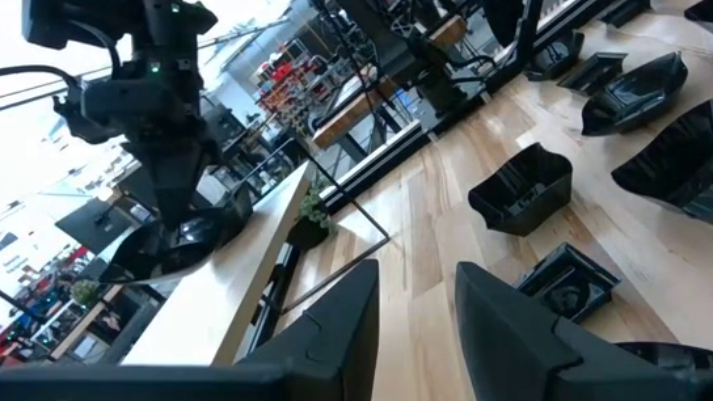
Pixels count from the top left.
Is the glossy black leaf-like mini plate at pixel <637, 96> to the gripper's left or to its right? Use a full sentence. Aligning the TCP with the glossy black leaf-like mini plate at pixel <637, 96> requires a shift to the right.
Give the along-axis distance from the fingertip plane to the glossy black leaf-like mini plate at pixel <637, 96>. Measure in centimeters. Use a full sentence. To be level with the glossy black leaf-like mini plate at pixel <637, 96>, the gripper must still advance 33.3 centimeters.
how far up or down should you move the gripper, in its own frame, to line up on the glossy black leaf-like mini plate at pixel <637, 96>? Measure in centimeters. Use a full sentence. Aligning the fingers with the glossy black leaf-like mini plate at pixel <637, 96>, as seen in the wrist camera, takes a vertical move of 1.9 centimeters up.
